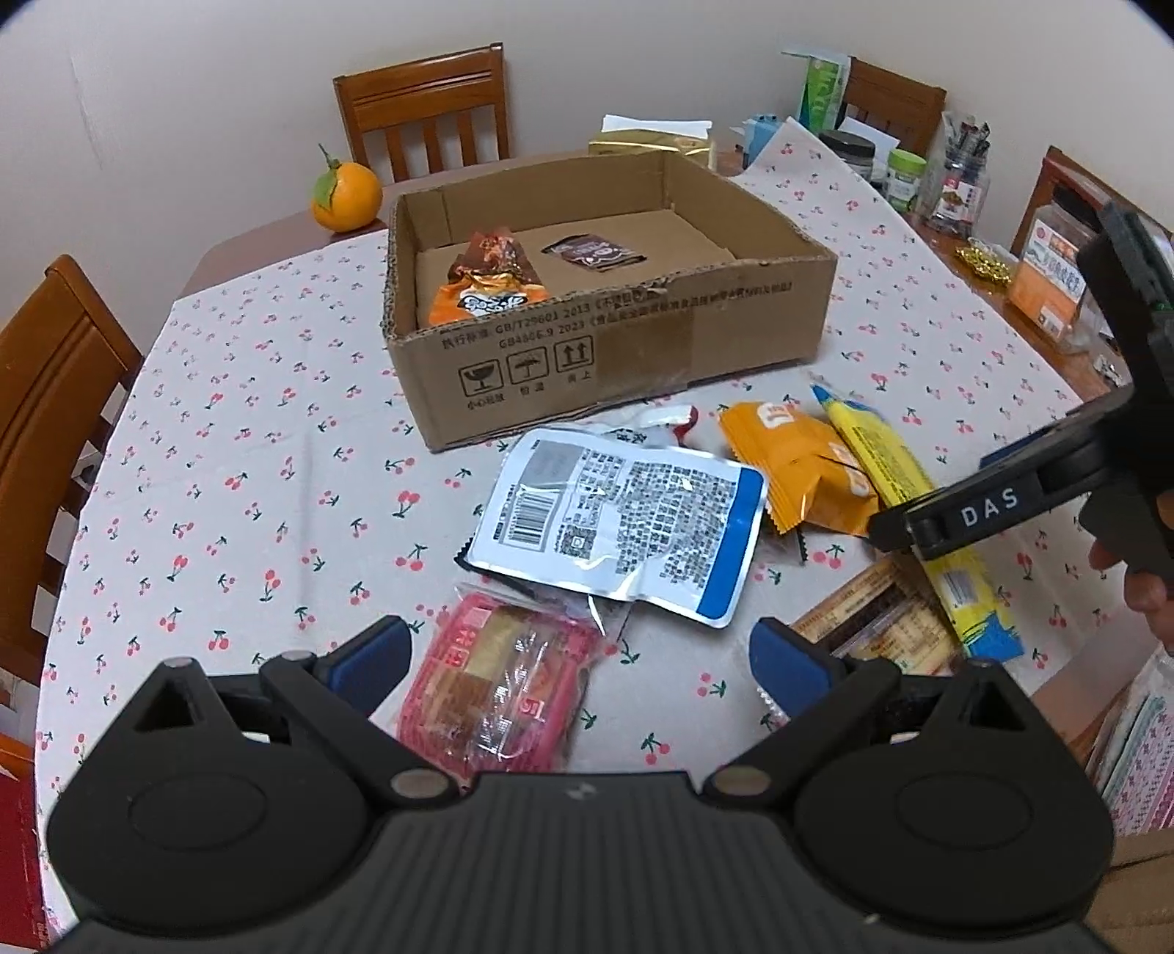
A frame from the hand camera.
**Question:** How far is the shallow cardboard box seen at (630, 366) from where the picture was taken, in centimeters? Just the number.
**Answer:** 28

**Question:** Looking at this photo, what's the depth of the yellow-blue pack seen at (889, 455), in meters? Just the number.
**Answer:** 0.23

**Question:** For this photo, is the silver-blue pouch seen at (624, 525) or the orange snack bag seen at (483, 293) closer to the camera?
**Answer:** silver-blue pouch

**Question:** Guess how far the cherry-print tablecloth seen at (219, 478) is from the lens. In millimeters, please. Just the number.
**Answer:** 286

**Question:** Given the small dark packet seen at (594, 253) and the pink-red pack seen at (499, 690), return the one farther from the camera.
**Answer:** small dark packet

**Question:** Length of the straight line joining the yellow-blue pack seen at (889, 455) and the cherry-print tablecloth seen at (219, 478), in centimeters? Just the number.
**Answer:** 37

